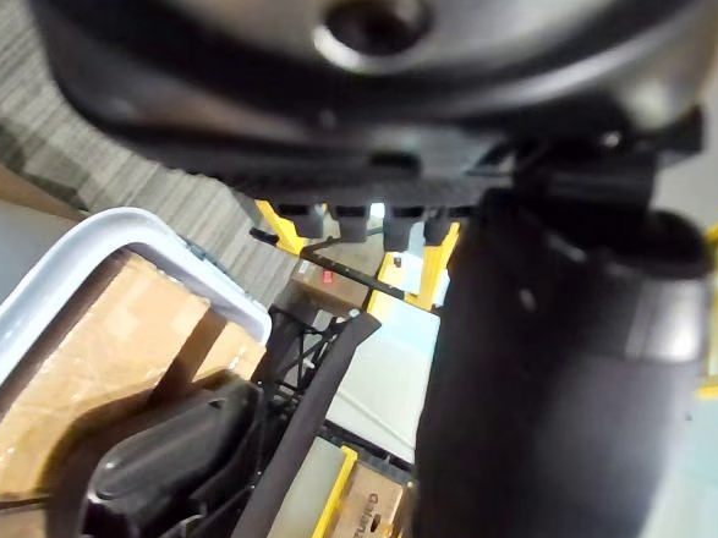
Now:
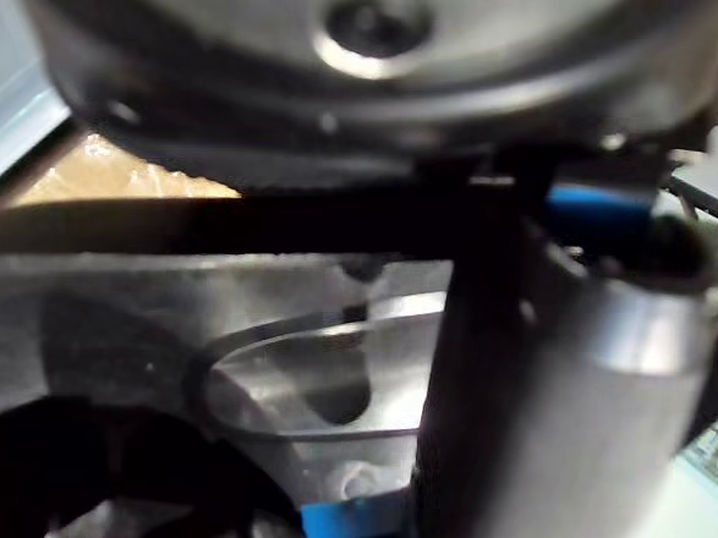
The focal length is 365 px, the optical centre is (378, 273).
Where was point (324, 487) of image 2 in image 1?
out of view
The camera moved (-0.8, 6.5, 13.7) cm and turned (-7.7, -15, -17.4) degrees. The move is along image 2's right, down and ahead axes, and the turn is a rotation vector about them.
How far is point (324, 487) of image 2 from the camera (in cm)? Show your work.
Same point in image 1: out of view, so can't triangulate
Depth ≈ 10.1 cm
